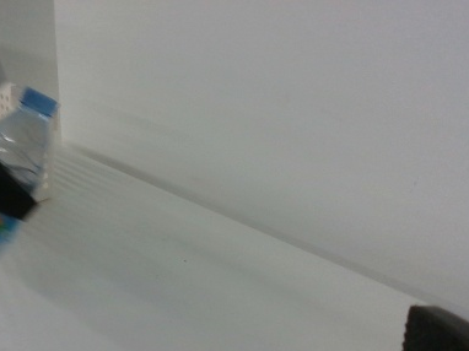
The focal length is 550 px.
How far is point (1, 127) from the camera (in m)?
0.452
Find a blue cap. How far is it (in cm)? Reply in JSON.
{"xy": [38, 102], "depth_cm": 46.9}
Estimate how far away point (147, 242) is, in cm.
73.6
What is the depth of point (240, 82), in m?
0.765
